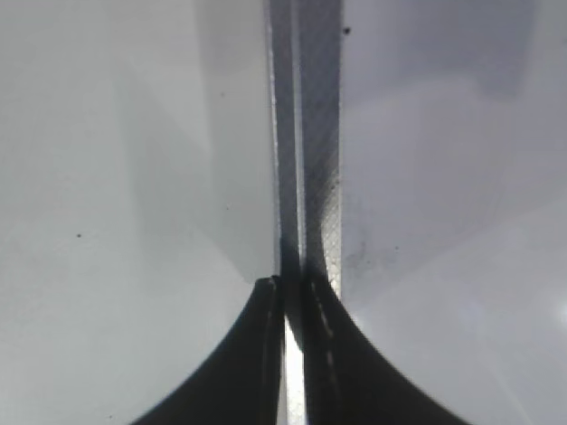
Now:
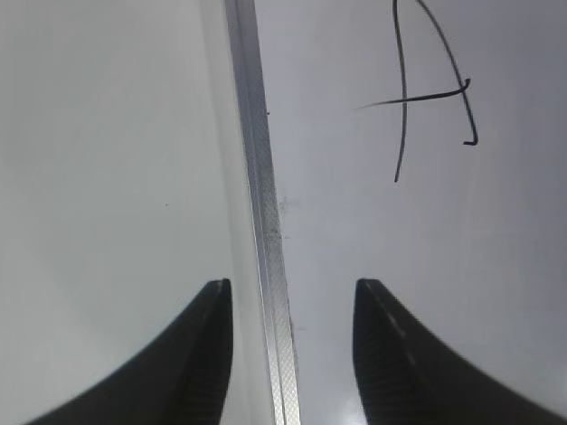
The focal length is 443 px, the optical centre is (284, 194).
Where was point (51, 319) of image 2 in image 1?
out of view
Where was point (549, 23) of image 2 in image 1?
out of view
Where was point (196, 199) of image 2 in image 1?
[158, 223]
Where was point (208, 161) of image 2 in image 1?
[187, 136]
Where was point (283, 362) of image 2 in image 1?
out of view
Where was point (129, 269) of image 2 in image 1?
[13, 359]
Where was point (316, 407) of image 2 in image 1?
out of view
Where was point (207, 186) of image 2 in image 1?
[184, 196]
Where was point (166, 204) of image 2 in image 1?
[86, 233]
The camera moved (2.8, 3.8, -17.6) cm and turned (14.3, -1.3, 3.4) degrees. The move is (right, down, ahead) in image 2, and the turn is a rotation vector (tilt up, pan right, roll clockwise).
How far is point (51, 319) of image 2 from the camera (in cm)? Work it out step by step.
Match in image 1: out of view, so can't triangulate
Depth ~ 29.9 cm
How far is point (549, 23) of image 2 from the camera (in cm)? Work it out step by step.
Match in image 1: out of view, so can't triangulate
Depth ~ 30.0 cm
